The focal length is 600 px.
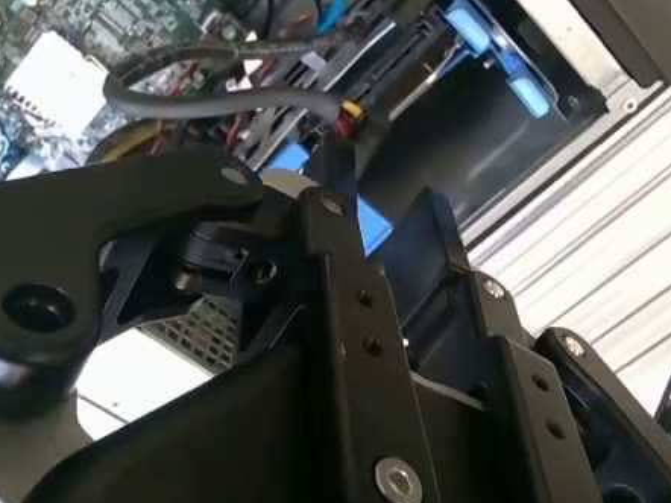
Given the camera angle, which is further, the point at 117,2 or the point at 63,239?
the point at 117,2

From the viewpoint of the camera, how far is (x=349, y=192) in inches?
4.96

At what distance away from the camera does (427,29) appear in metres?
0.190

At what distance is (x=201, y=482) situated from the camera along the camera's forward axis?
0.215 feet

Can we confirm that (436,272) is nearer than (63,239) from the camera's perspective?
No

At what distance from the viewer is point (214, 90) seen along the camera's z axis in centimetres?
29.4

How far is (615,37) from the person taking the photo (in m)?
0.173

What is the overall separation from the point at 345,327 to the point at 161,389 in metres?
0.191

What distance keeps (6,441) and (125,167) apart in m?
0.045

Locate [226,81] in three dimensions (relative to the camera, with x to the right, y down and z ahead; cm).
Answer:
(-5.3, -8.3, 29.2)

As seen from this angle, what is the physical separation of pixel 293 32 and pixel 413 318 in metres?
0.169

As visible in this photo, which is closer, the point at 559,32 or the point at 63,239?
the point at 63,239

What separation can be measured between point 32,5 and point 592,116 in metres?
0.283

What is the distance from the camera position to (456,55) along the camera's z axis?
19.7cm

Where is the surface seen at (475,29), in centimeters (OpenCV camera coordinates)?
(4.3, -6.9, 18.0)

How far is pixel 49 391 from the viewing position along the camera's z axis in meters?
0.070

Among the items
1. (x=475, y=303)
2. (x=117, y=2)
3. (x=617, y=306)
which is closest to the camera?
(x=475, y=303)

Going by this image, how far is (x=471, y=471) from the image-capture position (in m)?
0.084

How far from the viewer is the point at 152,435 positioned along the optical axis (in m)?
0.068

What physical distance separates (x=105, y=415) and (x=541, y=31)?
0.747 feet

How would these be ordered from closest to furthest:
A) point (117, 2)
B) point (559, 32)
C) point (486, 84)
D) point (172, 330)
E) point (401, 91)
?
point (559, 32) < point (401, 91) < point (486, 84) < point (172, 330) < point (117, 2)

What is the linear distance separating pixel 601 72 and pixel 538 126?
1.54 inches

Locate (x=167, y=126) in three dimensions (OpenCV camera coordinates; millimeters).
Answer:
(-81, -60, 289)
